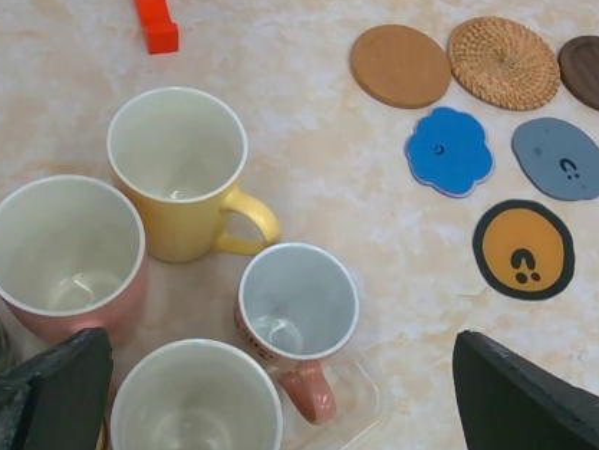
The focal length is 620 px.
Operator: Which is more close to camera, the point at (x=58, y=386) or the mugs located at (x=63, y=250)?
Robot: point at (x=58, y=386)
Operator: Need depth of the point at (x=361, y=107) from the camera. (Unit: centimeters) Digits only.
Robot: 53
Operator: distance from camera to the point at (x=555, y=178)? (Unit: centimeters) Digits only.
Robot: 53
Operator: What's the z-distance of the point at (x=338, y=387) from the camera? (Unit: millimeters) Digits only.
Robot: 411
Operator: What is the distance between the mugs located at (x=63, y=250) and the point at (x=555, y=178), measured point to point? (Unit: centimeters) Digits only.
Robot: 39
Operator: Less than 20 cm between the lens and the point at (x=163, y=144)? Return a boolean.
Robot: False
